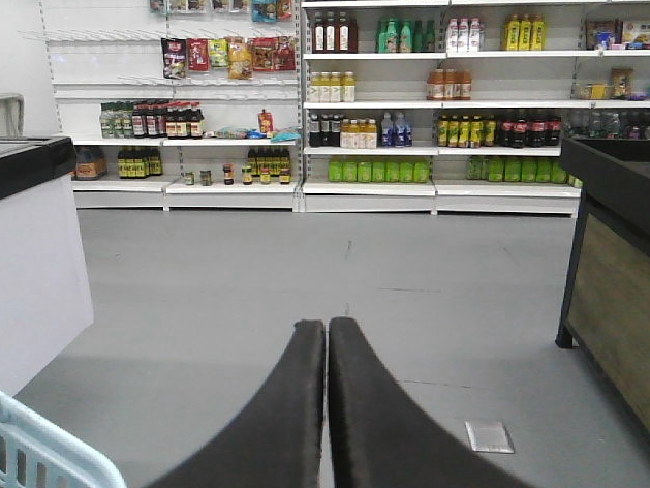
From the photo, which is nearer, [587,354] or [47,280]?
[47,280]

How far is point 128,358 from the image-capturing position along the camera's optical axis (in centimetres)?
184.1

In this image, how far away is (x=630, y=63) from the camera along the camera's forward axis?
3.304m

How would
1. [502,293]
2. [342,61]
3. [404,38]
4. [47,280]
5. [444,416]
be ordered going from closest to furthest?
1. [47,280]
2. [444,416]
3. [502,293]
4. [404,38]
5. [342,61]

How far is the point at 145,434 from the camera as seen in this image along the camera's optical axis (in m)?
1.476

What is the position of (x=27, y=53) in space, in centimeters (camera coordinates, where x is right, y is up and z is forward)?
(-209.7, 134.7, 358.2)

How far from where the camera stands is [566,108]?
11.040ft

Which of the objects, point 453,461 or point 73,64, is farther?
point 73,64

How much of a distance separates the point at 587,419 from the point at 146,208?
9.703 ft

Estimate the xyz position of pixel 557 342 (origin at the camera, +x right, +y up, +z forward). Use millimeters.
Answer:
(849, -361, 1901)

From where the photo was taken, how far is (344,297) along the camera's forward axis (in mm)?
2269

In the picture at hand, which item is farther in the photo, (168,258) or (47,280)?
(168,258)

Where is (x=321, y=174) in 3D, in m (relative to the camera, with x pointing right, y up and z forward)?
(-0.025, 0.507, 3.693)

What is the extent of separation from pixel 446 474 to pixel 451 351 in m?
1.885

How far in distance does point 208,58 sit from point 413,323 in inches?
96.14

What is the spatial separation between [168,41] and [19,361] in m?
2.864

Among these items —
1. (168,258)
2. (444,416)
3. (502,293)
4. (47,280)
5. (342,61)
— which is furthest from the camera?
(342,61)

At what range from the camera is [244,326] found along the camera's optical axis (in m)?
2.035

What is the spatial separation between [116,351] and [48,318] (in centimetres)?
69.3

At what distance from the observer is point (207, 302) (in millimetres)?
2238

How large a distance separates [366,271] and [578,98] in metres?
1.974

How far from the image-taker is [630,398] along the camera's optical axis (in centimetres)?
139.5

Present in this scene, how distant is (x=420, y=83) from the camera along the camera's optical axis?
3462 millimetres
